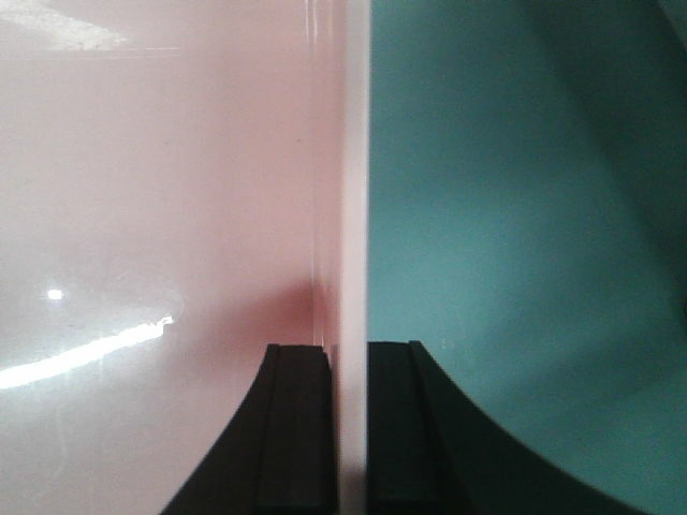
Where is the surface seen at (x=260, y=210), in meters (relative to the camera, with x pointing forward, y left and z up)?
(0.179, 0.028, 0.010)

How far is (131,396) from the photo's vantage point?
18.2 cm

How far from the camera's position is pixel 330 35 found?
17.4cm

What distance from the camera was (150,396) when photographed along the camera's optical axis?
182mm

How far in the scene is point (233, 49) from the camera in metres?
0.18

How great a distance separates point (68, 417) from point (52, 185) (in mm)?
78

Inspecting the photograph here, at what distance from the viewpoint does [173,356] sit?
18.3 centimetres

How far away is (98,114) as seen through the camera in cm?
17.4

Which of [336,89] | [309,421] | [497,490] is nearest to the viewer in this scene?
[497,490]

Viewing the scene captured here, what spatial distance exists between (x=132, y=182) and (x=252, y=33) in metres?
0.06

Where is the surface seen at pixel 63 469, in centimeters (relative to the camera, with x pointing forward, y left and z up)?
(18.1, 9.4, -7.7)

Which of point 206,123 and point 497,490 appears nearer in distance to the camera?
point 497,490

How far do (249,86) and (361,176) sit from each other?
0.180 feet

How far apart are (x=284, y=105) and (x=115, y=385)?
110mm

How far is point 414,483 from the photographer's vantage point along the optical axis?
0.250 feet

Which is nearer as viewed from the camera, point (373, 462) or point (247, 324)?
point (373, 462)

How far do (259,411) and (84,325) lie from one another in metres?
0.11

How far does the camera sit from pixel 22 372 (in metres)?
0.18

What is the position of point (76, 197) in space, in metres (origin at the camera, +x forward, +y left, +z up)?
(0.176, 0.087, 0.014)

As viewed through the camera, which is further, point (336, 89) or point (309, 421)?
point (336, 89)

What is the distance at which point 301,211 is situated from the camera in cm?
17.8

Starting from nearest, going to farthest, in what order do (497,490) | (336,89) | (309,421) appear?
(497,490) → (309,421) → (336,89)

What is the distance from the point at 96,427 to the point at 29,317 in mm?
43
